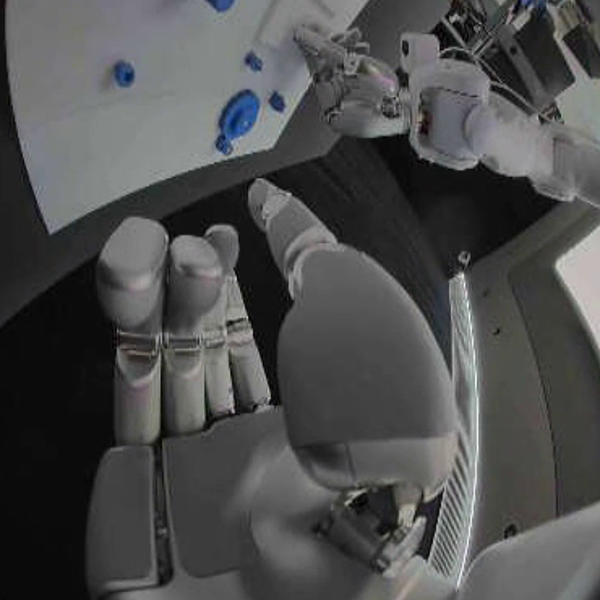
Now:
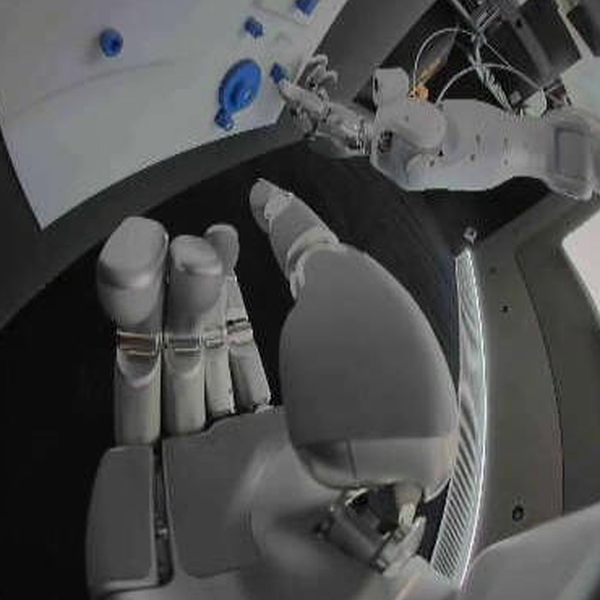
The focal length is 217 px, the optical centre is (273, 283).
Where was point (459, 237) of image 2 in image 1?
[453, 260]
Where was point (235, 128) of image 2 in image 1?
[235, 153]
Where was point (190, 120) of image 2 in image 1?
[193, 143]
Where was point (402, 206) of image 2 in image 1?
[397, 228]
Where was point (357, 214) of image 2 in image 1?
[352, 235]
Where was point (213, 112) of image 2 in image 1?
[214, 138]
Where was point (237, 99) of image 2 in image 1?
[237, 126]
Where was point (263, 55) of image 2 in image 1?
[262, 87]
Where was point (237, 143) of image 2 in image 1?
[236, 165]
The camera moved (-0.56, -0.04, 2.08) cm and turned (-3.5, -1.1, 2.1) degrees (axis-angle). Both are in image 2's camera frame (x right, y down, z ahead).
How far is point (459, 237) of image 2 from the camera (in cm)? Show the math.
Match in image 1: (453, 260)
Lens distortion: too large to triangulate
Estimated depth: about 200.7 cm
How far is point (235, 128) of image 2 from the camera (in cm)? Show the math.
Match in image 1: (235, 153)
Lens distortion: too large to triangulate
Estimated depth: about 30.2 cm
